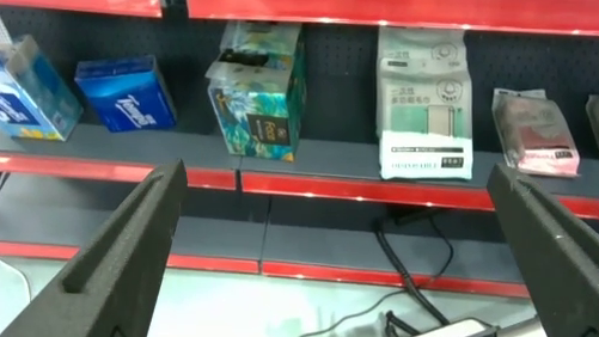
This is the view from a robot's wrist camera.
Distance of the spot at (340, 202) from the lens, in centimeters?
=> approximately 120.6 centimeters
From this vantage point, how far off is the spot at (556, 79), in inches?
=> approximately 35.3 inches
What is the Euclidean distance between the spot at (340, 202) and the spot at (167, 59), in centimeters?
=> approximately 62.0 centimeters
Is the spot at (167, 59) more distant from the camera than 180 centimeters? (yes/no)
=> no
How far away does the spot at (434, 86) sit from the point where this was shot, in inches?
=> approximately 31.0 inches
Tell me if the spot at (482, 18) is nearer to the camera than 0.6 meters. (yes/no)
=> yes
